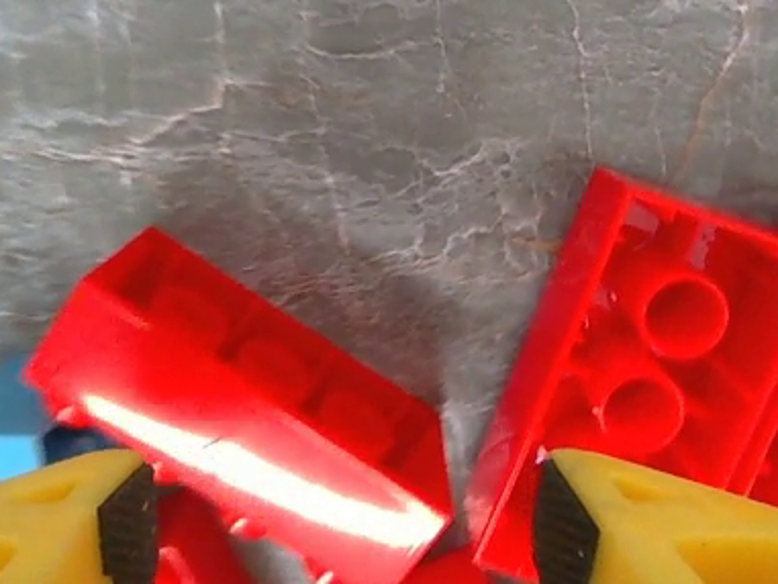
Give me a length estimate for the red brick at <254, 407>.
6.3 cm
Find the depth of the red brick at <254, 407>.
11.4 cm
